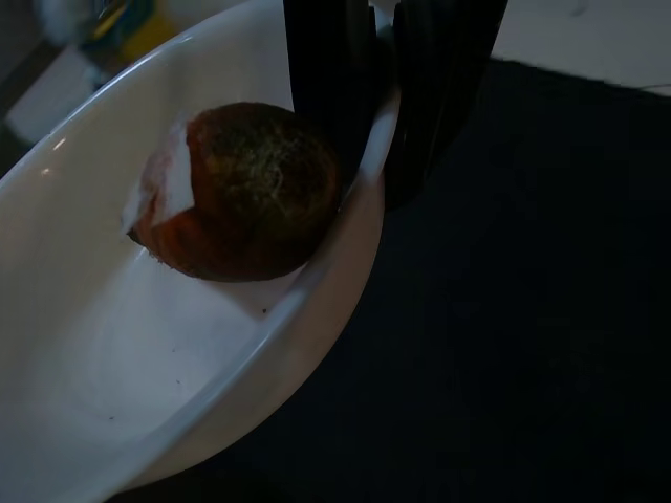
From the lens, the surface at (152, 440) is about 63 millimeters away.
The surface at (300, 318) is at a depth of 68 millimeters.
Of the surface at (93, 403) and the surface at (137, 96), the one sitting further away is the surface at (137, 96).
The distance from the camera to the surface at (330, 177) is 71 millimeters.
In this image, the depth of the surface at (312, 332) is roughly 75 millimeters.
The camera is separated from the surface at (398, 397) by 281 millimeters.
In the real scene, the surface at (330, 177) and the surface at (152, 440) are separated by 50 millimeters, point to point.
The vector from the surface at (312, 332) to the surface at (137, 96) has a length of 133 millimeters.
